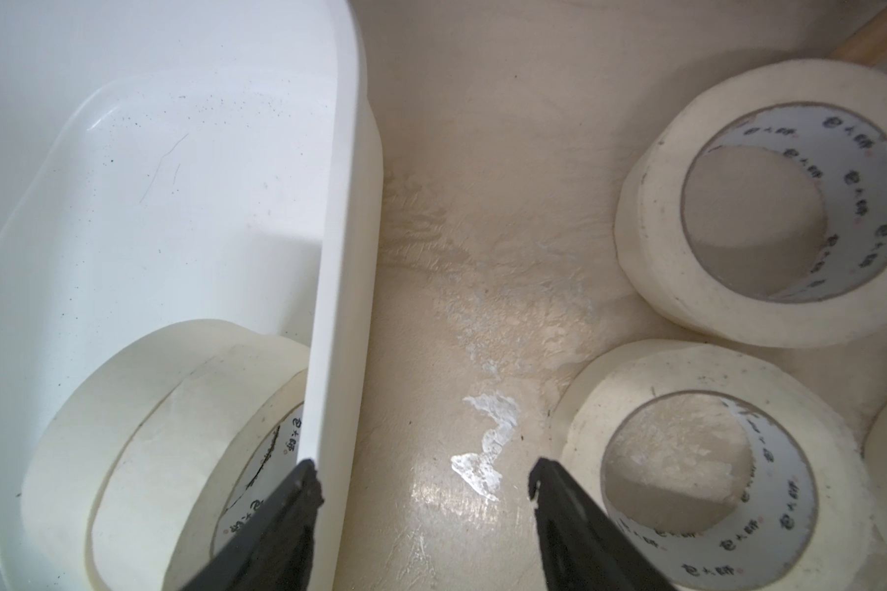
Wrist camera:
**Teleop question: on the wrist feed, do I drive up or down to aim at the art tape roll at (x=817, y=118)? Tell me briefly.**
Move the hand up.

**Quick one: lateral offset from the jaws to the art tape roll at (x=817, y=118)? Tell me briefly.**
I'd say 17cm to the right.

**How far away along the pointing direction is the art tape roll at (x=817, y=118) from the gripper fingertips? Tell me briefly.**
10cm.

